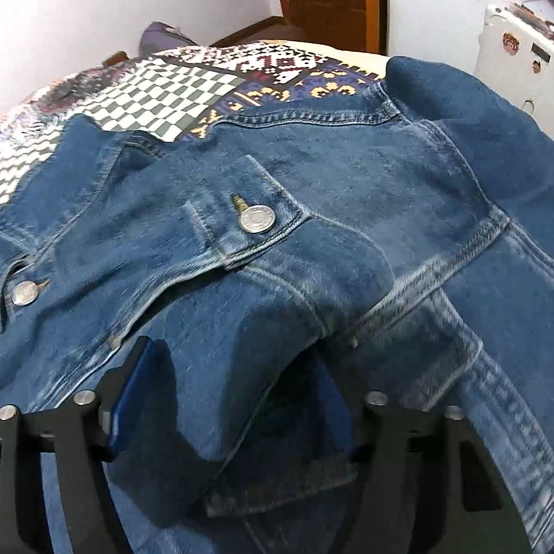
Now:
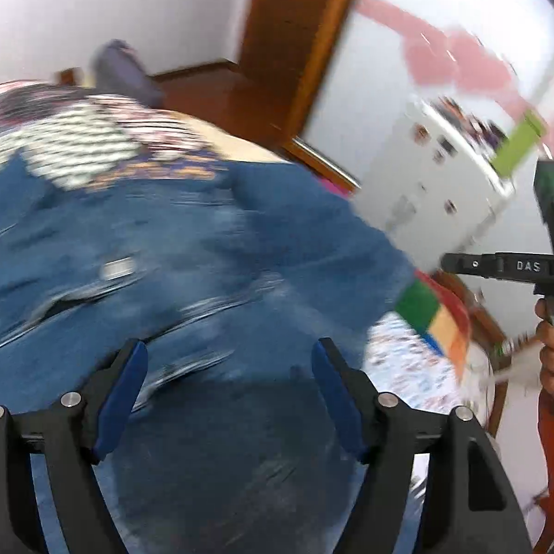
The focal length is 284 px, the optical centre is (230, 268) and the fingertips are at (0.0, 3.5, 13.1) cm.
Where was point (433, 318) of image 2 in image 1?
out of view
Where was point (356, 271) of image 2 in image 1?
out of view
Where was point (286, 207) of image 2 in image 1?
[484, 113]
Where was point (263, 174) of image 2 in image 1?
[435, 72]
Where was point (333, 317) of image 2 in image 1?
out of view
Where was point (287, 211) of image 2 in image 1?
[492, 118]
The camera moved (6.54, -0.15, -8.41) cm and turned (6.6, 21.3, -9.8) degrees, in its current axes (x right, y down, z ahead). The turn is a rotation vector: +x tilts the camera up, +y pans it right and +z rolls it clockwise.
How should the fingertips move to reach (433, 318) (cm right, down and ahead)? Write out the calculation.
Same point in image 1: out of view, so can't triangulate
Depth ≈ 21.7 cm
Right of the camera ≈ 19.3 cm
Down from the camera ≈ 4.8 cm
Offset = (right, down, depth) − fingertips = (19.3, 4.8, 21.7) − (0.0, 3.5, 13.1) = (19.3, 1.3, 8.6) cm
Between the fingers? no
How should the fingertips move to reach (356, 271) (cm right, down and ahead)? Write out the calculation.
Same point in image 1: out of view, so can't triangulate
Depth ≈ 22.7 cm
Right of the camera ≈ 10.8 cm
Down from the camera ≈ 0.2 cm
Offset = (right, down, depth) − fingertips = (10.8, 0.2, 22.7) − (0.0, 3.5, 13.1) = (10.8, -3.3, 9.6) cm
Between the fingers? no
